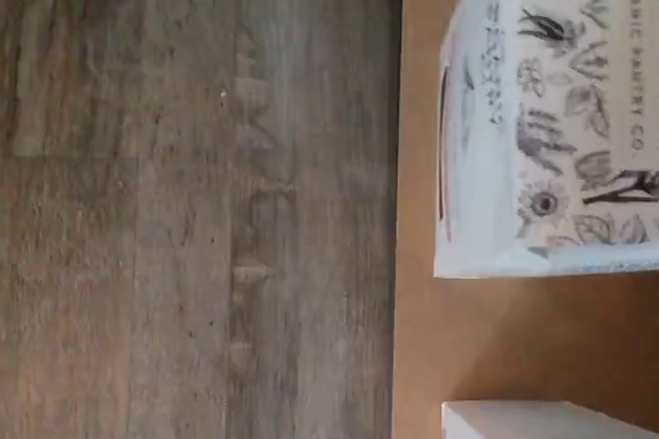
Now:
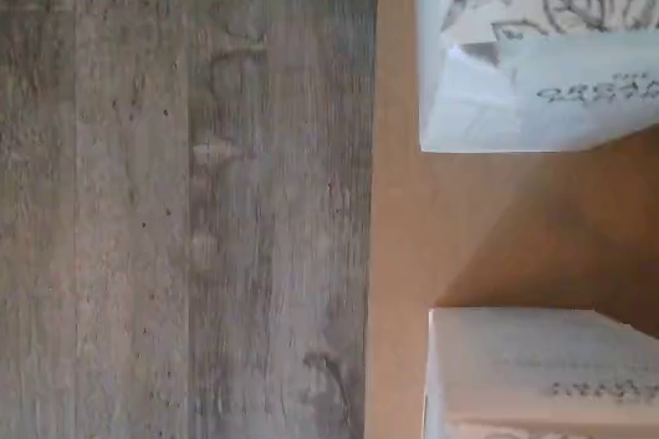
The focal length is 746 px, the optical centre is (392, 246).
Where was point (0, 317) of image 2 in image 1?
[60, 416]
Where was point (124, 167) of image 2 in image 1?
[175, 285]
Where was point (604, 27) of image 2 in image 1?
[610, 242]
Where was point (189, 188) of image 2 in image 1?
[229, 302]
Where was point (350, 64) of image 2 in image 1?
[363, 201]
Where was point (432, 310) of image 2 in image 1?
[444, 403]
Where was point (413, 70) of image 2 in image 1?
[427, 215]
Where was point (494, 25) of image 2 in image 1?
[548, 238]
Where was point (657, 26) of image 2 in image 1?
[639, 242]
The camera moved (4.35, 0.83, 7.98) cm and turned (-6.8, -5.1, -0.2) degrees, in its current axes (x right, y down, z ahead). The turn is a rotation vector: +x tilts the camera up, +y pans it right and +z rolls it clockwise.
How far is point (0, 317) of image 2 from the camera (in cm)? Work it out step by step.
Match in image 1: (60, 416)
Lens distortion: small
With the camera's turn undone = (60, 416) rotated by (6.8, 5.1, 0.2) degrees = (142, 320)
Shift in x = 142 - 0 = 142 px
Pixels from centre = 142 - 392 = -250 px
Depth = (focal length × move right - pixels from centre × move ahead) / shift = (746 × 4.35 - (-250) × 7.98) / 142 = (3245.1 - (-1995)) / 142 = 5240.1 / 142 = 36.9 cm
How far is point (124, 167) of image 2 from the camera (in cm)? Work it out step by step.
Match in image 1: (175, 285)
Lens distortion: small
With the camera's turn undone = (175, 285) rotated by (6.8, 5.1, 0.2) degrees = (245, 196)
Shift in x = 245 - 124 = 121 px
Pixels from centre = 245 - 392 = -147 px
Depth = (focal length × move right - pixels from centre × move ahead) / shift = (746 × 4.35 - (-147) × 7.98) / 121 = (3245.1 - (-1173.06)) / 121 = 4418.16 / 121 = 36.5 cm
